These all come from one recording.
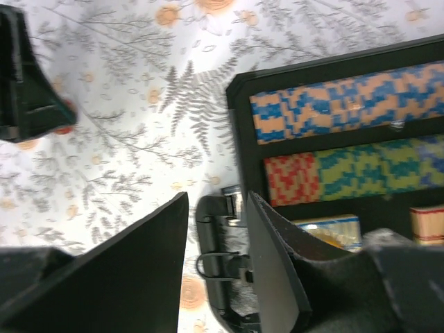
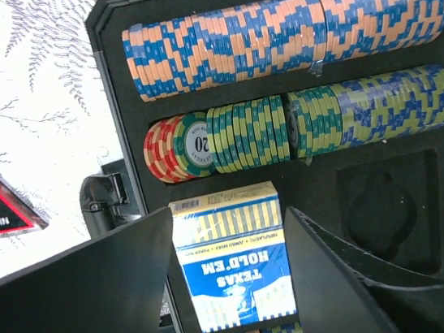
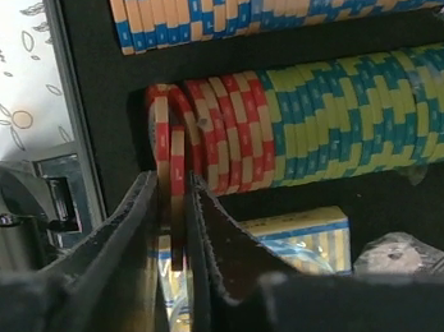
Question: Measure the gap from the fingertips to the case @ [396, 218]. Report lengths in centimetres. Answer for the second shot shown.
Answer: 12.8 centimetres.

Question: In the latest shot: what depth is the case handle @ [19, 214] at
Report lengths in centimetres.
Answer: 19.7 centimetres.

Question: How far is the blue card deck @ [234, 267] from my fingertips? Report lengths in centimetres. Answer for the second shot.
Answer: 6.4 centimetres.

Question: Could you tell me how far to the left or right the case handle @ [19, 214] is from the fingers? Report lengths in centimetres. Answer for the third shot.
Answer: Left: 5.9 centimetres.

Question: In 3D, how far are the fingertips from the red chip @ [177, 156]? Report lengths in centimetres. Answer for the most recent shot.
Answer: 1.8 centimetres.

